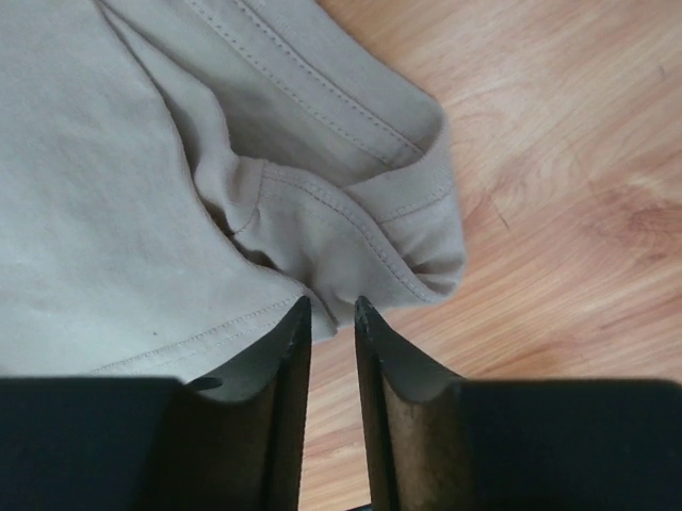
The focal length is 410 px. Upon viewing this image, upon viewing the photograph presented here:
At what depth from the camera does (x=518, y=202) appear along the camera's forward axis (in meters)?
0.141

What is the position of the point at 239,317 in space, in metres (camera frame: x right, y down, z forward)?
(-0.039, 0.026, 0.165)

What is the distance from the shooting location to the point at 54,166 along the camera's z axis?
0.138 metres

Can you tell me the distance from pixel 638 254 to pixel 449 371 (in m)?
0.109

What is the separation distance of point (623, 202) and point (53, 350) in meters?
0.235

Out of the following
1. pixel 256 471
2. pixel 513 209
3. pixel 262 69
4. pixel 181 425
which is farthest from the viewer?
pixel 513 209

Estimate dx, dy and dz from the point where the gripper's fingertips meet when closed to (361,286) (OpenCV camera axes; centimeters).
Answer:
(1.0, -0.8, -0.2)

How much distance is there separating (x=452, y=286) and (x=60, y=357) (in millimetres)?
174

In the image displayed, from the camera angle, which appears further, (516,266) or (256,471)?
(516,266)

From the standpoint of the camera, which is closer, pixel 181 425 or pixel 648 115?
pixel 181 425

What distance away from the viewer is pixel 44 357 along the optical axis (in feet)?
0.607

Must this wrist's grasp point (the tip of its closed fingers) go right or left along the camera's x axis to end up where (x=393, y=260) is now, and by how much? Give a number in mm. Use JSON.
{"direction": "right", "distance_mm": 21}

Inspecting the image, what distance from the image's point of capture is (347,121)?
0.415 ft

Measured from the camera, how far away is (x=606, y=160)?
0.428 feet

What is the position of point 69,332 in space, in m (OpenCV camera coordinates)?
(-0.114, 0.034, 0.175)

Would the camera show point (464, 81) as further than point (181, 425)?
Yes

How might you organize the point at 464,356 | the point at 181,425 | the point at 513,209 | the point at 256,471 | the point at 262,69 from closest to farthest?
the point at 181,425, the point at 256,471, the point at 262,69, the point at 513,209, the point at 464,356

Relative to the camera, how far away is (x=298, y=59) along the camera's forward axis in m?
0.117

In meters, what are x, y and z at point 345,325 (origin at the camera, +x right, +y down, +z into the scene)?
(0.004, 0.029, 0.165)

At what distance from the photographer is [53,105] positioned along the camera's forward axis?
128 millimetres

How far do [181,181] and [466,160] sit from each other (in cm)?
9.3

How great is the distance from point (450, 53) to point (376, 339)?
83 millimetres

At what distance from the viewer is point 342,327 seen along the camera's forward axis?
16.6 centimetres

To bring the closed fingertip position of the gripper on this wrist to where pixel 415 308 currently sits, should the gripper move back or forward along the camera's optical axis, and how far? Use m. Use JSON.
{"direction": "forward", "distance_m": 0.020}

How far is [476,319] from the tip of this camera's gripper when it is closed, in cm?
6.3

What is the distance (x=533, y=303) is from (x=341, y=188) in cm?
9.1

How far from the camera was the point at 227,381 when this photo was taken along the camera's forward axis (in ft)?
0.252
